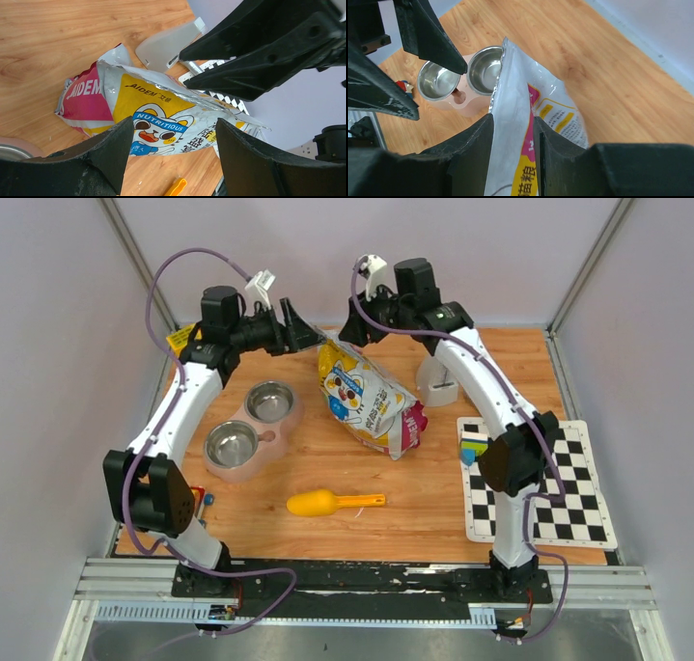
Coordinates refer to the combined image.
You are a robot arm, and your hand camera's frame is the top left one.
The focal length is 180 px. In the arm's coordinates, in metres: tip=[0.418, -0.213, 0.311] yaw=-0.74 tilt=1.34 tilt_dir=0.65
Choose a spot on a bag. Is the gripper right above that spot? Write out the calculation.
Bag: pixel (163, 110)
Spot straight below the gripper: (86, 149)
Gap right in the picture ≈ 0.036 m
Gap up in the picture ≈ 0.034 m
Picture right, in the arm's axes = (cos(yaw), sin(yaw)) = (cos(-0.74), sin(-0.74)) = (0.738, -0.674)
Picture up, in the arm's axes = (-sin(yaw), cos(yaw)) = (0.674, 0.738)
Move = gap right · picture right + gap up · picture up = 0.036 · (0.738, -0.674) + 0.034 · (0.674, 0.738) = (0.049, 0.001) m
Target = tip + move = (0.418, -0.213) + (0.049, 0.001) = (0.467, -0.212) m
Length of the move = √(0.049² + 0.001²) = 0.049 m
Lined up (within 0.02 m)? 0.049 ≥ 0.02, so no
